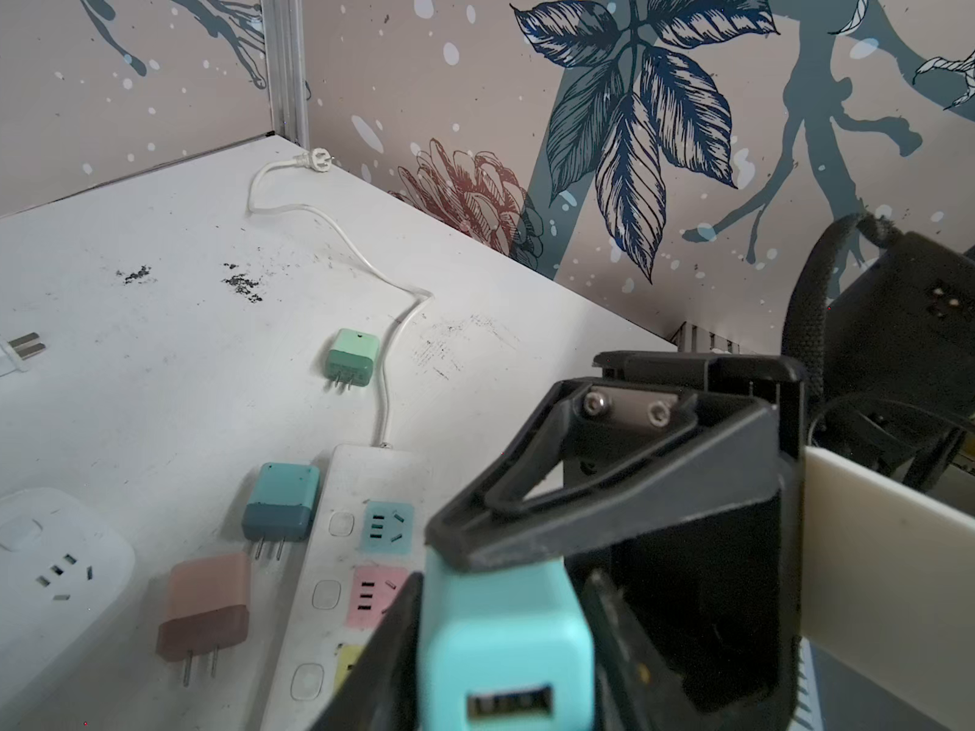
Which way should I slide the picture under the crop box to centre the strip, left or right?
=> right
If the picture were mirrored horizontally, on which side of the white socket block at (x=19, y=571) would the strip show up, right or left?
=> left
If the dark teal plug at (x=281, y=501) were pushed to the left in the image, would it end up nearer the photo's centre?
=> no
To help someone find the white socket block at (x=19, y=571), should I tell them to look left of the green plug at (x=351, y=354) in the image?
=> yes
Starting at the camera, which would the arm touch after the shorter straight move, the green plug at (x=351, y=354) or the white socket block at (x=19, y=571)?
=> the white socket block
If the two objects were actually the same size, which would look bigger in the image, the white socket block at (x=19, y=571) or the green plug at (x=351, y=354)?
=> the white socket block
